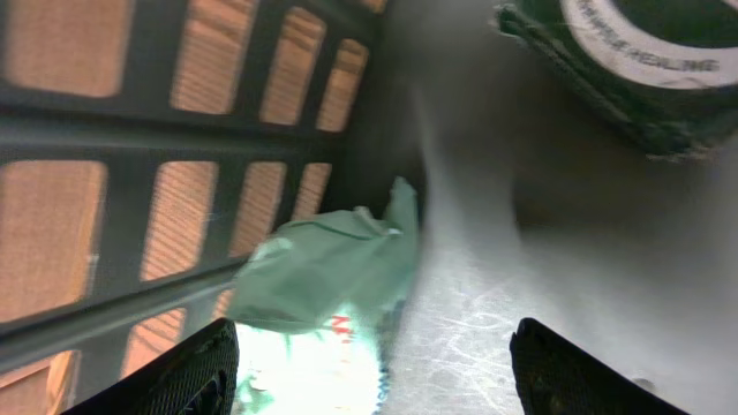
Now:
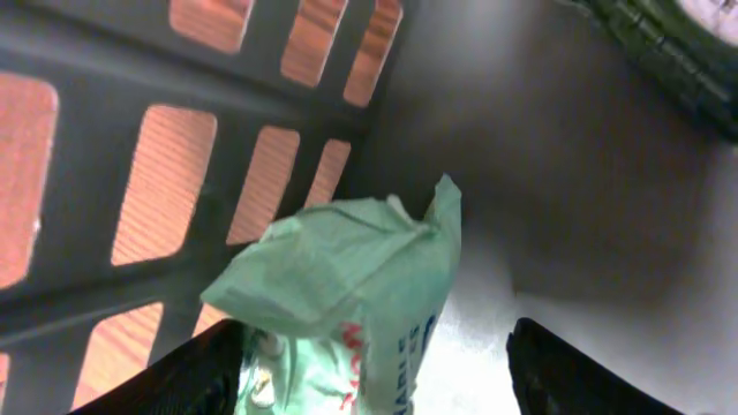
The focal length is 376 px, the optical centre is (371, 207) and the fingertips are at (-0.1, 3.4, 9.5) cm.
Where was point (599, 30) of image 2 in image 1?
[531, 54]
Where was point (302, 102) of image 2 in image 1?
[284, 138]
